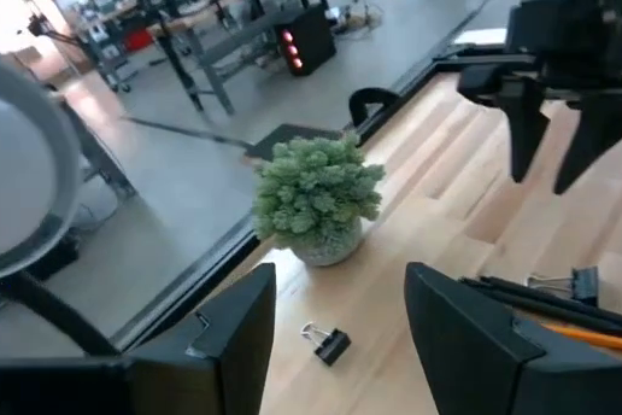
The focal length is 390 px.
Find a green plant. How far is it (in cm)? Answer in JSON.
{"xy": [316, 194], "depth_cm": 39.0}
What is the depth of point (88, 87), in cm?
463.4
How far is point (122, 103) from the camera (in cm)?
497.4
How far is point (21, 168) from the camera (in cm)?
21.7
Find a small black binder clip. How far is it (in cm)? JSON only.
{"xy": [332, 343], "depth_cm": 37.0}
